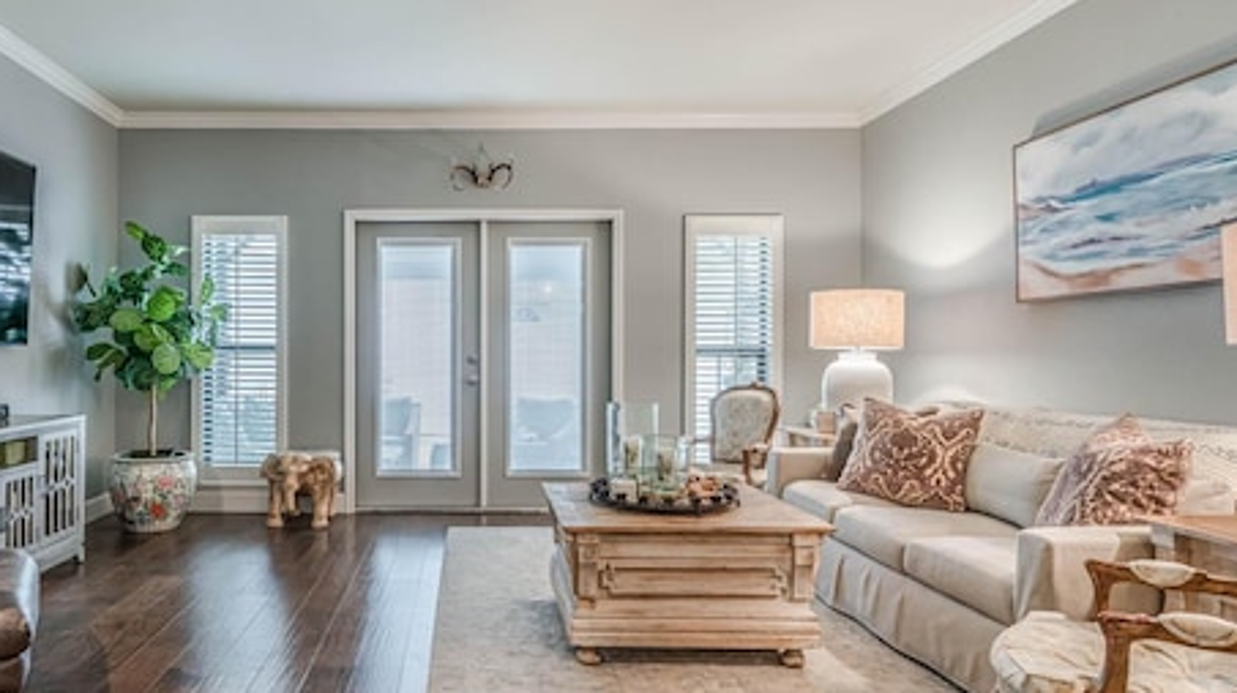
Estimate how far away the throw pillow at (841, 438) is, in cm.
410.2
